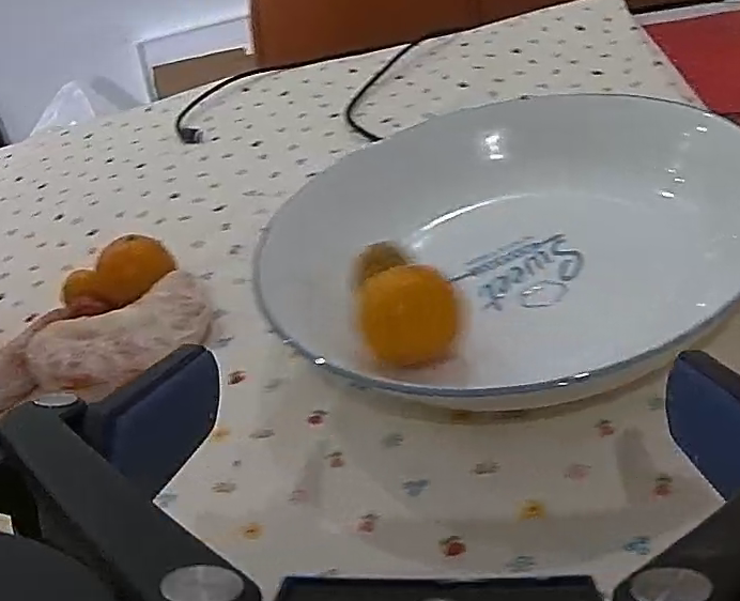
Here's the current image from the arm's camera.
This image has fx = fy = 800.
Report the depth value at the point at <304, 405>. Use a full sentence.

The distance from the camera to the point at <304, 405> comes out to 29.4 cm.

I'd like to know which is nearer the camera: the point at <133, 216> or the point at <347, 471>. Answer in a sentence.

Depth-wise, of the point at <133, 216> and the point at <347, 471>, the nearer is the point at <347, 471>.

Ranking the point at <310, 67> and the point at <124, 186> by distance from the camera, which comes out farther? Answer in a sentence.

Of the point at <310, 67> and the point at <124, 186>, the one farther from the camera is the point at <310, 67>.

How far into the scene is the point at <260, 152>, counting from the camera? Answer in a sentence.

The camera sees the point at <260, 152> at a depth of 50.4 cm.

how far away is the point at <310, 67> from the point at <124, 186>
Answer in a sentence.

The point at <124, 186> and the point at <310, 67> are 19.2 cm apart.

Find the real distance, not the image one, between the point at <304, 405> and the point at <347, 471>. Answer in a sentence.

A string stretched from the point at <304, 405> to the point at <347, 471> would measure 4.0 cm.

